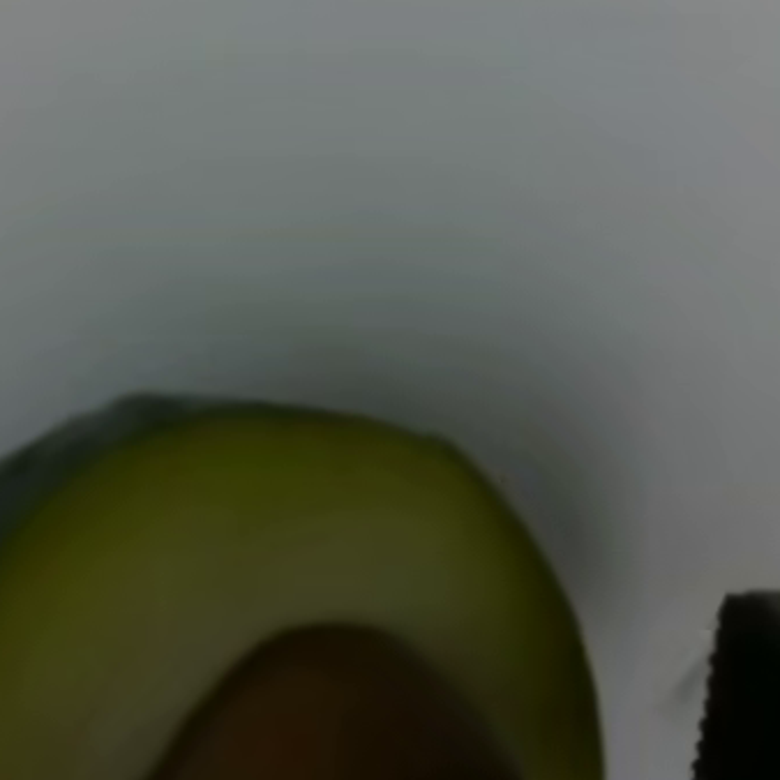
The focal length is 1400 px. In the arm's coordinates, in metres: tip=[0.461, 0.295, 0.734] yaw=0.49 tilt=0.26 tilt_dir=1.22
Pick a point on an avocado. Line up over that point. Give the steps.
Avocado: pixel (229, 601)
Where the gripper would land: (256, 647)
Error right in the picture ≈ -0.006 m
Error up in the picture ≈ 0.014 m
Picture right, in the arm's axes = (cos(yaw), sin(yaw)) = (cos(0.49), sin(0.49)) = (0.882, 0.471)
Picture up, in the arm's axes = (-sin(yaw), cos(yaw)) = (-0.471, 0.882)
Move = error right * picture right + error up * picture up = -0.006 * (0.882, 0.471) + 0.014 * (-0.471, 0.882) = (-0.012, 0.010) m
Target = tip + move = (0.461, 0.295) + (-0.012, 0.010) = (0.449, 0.305) m
Length of the move = sqrt((-0.012)^2 + 0.010^2) = 0.016 m
Lined up already (within 0.02 m)? 0.016 < 0.02, so yes
